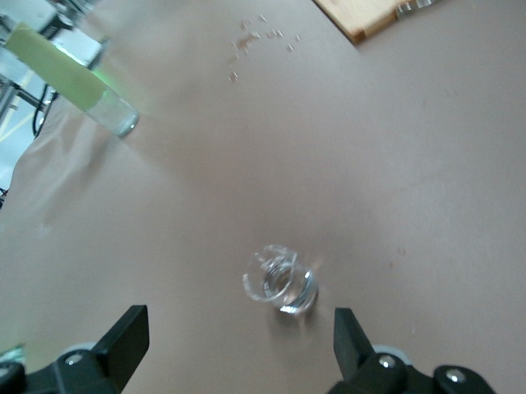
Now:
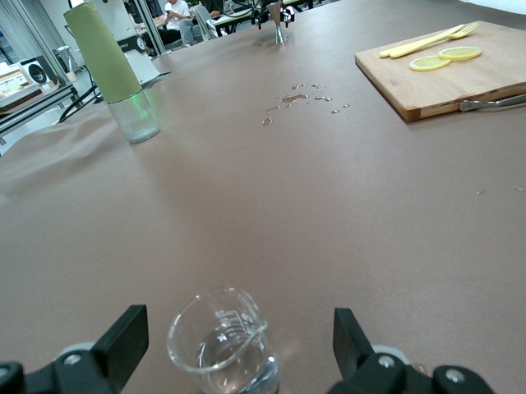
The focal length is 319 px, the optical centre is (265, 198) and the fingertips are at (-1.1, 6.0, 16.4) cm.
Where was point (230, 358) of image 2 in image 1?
[287, 284]
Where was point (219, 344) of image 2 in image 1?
[273, 277]
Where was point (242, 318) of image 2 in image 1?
[277, 260]
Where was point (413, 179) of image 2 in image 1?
[372, 106]
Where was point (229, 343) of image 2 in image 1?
[278, 274]
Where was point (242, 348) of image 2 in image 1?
[291, 274]
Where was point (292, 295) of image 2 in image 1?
[307, 230]
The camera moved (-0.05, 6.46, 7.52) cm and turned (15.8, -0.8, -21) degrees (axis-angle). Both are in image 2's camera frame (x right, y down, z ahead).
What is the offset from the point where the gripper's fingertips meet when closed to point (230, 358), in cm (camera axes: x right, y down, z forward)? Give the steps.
In image 1: (287, 284)
Lens distortion: small
Corrected for the turn = (287, 284) rotated by (-15.8, 0.8, 21) degrees = (241, 390)
Parallax in y = 390 - 358 = 32 px
Pixels from centre = 390 - 198 = 192 px
Depth = (focal length × move down - pixels from centre × move ahead) / parallax = (319 × 6.46 - 192 × 7.52) / 32 = (2060.74 - 1443.84) / 32 = 616.9 / 32 = 19.3 cm
Right of the camera = (x - centre x) × depth / focal length = (230 - 265) × 19.3 / 319 = -2.1 cm
Down from the camera = (y - centre y) × depth / focal length = (358 - 198) × 19.3 / 319 = 9.7 cm
Offset = (right, down, depth) - fingertips = (-2.1, 9.7, 19.3) - (-1.1, 6.0, 16.4) = (-1.0, 3.7, 2.9) cm
Would the fingertips close on that exact spot? no
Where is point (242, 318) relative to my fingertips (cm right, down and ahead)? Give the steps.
In image 1: (277, 260)
Lens distortion: small
Corrected for the turn = (277, 260) rotated by (-15.8, 0.8, 21) degrees = (240, 358)
Parallax in y = 358 - 318 = 40 px
Pixels from centre = 358 - 198 = 160 px
Depth = (focal length × move down - pixels from centre × move ahead) / parallax = (319 × 6.46 - 160 × 7.52) / 40 = (2060.74 - 1203.2) / 40 = 857.54 / 40 = 21.4 cm
Right of the camera = (x - centre x) × depth / focal length = (242 - 265) × 21.4 / 319 = -1.5 cm
Down from the camera = (y - centre y) × depth / focal length = (318 - 198) × 21.4 / 319 = 8.1 cm
Offset = (right, down, depth) - fingertips = (-1.5, 8.1, 21.4) - (-1.1, 6.0, 16.4) = (-0.4, 2.1, 5.0) cm
Would the fingertips close on that exact spot? no
